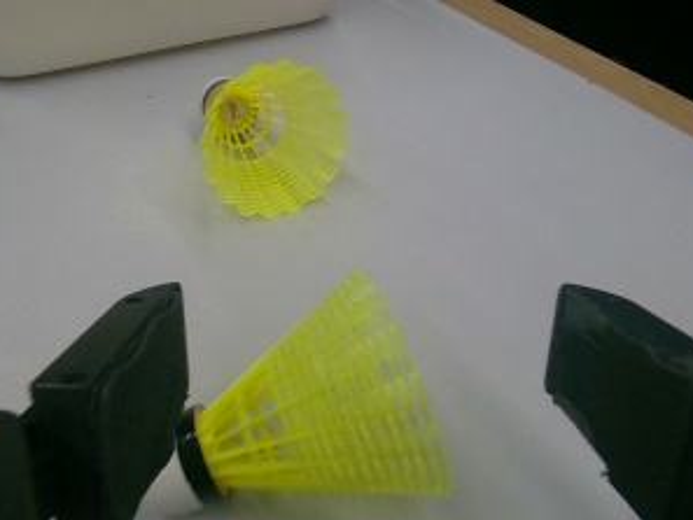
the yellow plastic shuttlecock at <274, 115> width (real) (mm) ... 62
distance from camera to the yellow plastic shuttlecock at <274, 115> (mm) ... 230
